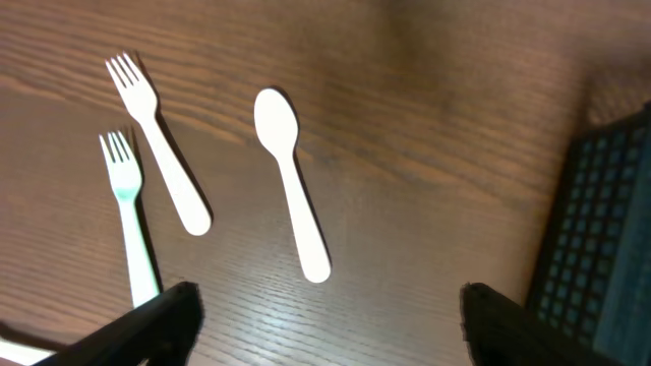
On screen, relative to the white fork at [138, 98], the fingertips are lower.
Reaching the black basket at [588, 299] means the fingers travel 6.4 in right, 3.2 in down and 3.1 in forward.
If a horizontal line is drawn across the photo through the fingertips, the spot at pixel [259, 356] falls below it.
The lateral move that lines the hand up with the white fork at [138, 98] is 6.2 in left.
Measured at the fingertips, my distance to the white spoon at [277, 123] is 7.8 in.
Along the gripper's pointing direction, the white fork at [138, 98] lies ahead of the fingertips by 8.2 in.
